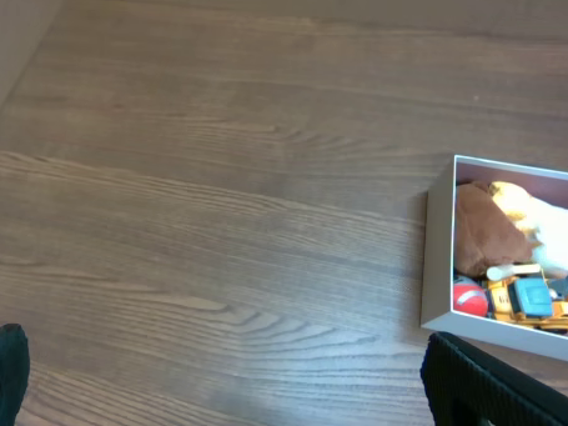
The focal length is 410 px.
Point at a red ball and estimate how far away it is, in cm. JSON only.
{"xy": [470, 300], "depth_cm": 44.0}
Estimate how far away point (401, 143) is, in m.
0.601
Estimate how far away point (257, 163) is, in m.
0.603
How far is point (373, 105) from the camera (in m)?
0.634
